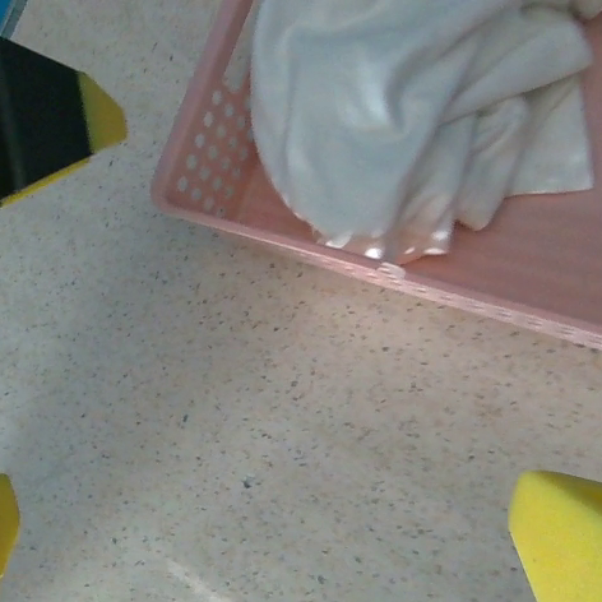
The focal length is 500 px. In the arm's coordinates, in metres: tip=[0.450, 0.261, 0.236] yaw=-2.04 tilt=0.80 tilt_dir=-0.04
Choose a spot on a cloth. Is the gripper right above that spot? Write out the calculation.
Cloth: pixel (407, 114)
Going straight down, the gripper lands at: (412, 457)
Gap right in the image ≈ 0.023 m
Gap up in the image ≈ 0.170 m
Image right, in the arm's axes = (cos(yaw), sin(yaw)) = (cos(-2.04), sin(-2.04)) = (-0.452, -0.892)
Image up, in the arm's axes = (-sin(yaw), cos(yaw)) = (0.892, -0.452)
Move = gap right · image right + gap up · image up = 0.023 · (-0.452, -0.892) + 0.170 · (0.892, -0.452) = (0.141, -0.097) m
Target = tip + move = (0.450, 0.261) + (0.141, -0.097) = (0.591, 0.164) m
Distance to move = √(0.141² + (-0.097)²) = 0.171 m
Lined up (within 0.02 m)? 0.171 ≥ 0.02, so no
